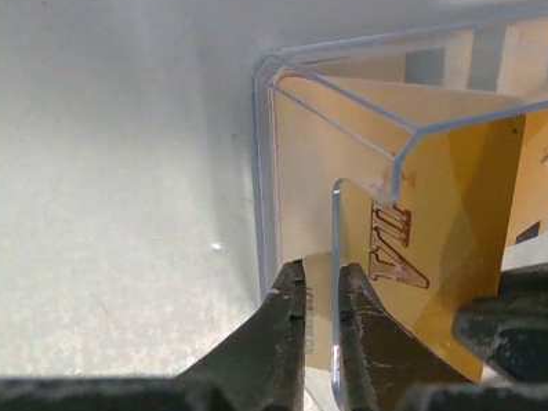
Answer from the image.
Input: Please tell me the depth of the spot at (530, 65) as seen from the camera.
Output: 18.7 cm.
Input: What's the distance from my viewpoint to the spot at (514, 319)?
Output: 12.3 cm.
Input: Could you estimate how far the spot at (54, 357) is from the camera?
Output: 15.8 cm.
Input: How far from the camera would you say the spot at (46, 261) is?
Output: 14.5 cm.
Input: What's the depth of the spot at (133, 367) in this frame?
Output: 17.0 cm.
Input: What is the direct line distance between the spot at (54, 357) and the spot at (46, 261)?
Output: 2.9 cm.
